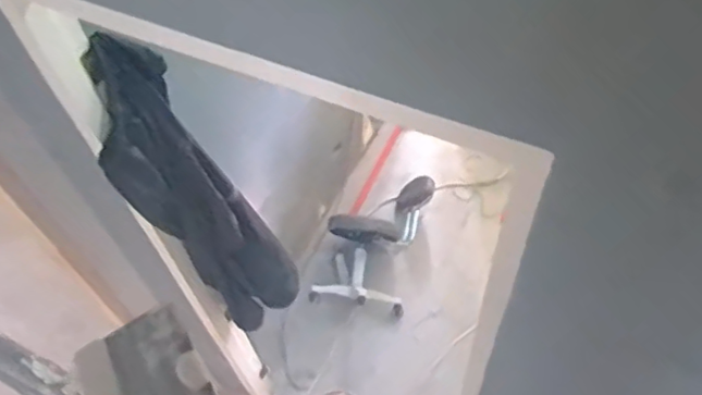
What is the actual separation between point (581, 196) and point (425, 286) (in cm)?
175.6

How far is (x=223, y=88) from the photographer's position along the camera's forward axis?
1761 millimetres

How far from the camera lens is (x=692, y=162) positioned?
3.197ft

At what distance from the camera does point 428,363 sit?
253.4cm

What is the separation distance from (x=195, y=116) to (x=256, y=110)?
0.191 m

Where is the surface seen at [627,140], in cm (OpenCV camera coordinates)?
(44.1, -9.0, 101.0)

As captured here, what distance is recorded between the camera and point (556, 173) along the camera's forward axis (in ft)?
3.565

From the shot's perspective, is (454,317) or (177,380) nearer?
(177,380)

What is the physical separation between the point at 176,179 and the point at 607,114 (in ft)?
3.017

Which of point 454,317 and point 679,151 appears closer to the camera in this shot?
point 679,151

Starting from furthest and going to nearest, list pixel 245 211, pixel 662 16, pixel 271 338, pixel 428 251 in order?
pixel 428 251 → pixel 271 338 → pixel 245 211 → pixel 662 16

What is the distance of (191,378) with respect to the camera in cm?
68.7

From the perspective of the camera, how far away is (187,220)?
1.582 metres

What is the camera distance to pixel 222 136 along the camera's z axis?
1925 mm

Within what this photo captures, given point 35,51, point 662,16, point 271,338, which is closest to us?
point 662,16

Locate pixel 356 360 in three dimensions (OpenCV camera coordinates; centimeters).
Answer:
(2.4, 68.1, 271.0)

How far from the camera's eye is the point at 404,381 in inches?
98.27

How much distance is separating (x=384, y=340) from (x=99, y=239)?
134.0 centimetres

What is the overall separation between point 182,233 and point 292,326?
1072 millimetres

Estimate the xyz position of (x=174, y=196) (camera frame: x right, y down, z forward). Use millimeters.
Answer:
(-398, -2, 1505)

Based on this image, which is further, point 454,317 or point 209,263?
point 454,317

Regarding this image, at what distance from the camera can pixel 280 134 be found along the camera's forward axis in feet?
6.679

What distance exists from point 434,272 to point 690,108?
188.0 centimetres
